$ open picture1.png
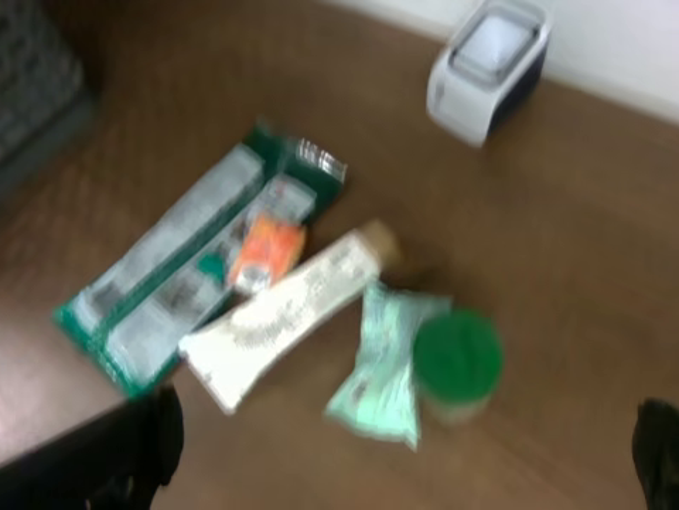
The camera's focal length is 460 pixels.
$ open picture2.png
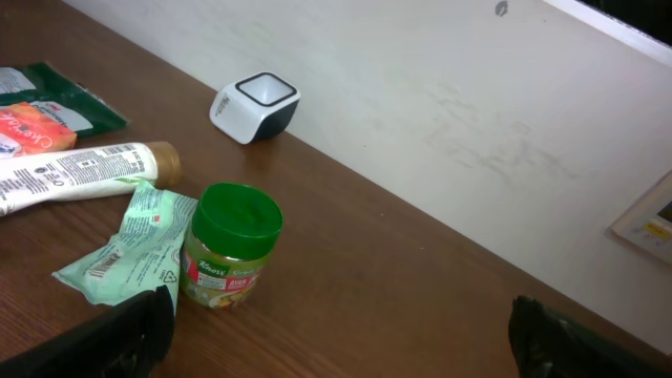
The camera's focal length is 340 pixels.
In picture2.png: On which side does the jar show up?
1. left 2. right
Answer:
1
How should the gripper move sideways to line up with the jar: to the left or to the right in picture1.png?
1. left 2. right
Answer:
2
